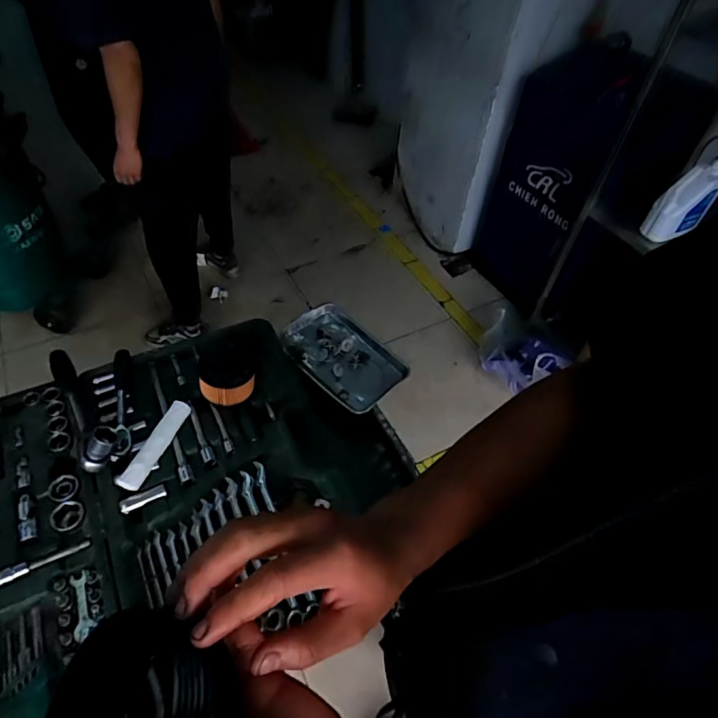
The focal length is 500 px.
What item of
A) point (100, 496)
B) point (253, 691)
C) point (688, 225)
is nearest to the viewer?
point (253, 691)

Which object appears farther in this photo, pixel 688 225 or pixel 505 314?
pixel 505 314

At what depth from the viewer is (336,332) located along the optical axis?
37.33 inches

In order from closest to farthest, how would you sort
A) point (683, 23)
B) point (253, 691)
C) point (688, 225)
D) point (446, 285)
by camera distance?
1. point (253, 691)
2. point (683, 23)
3. point (688, 225)
4. point (446, 285)

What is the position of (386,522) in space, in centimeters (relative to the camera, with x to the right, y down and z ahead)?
(2.0, 12.1, 37.1)

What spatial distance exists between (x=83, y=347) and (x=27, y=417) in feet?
4.43

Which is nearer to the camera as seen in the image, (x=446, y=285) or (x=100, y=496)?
(x=100, y=496)

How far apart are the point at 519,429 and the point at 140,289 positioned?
6.798 ft

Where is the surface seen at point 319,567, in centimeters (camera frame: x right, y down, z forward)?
(-2.2, 11.9, 28.4)

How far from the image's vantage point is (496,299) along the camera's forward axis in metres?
2.24

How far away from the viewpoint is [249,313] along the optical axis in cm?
223.3

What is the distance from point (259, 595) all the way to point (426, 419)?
1552 mm

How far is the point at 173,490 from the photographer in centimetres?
71.5

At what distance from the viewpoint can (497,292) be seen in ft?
7.44

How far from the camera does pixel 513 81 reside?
74.35 inches

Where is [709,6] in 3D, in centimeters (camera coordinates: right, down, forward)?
(84.7, -85.3, 121.9)

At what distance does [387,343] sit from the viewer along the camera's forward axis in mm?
2074

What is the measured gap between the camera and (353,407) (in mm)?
852

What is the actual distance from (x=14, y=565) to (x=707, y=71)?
1975 mm

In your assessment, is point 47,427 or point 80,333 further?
point 80,333

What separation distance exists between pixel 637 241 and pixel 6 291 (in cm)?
219.7

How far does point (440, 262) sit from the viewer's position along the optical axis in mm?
2458

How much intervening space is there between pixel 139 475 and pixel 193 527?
0.11m
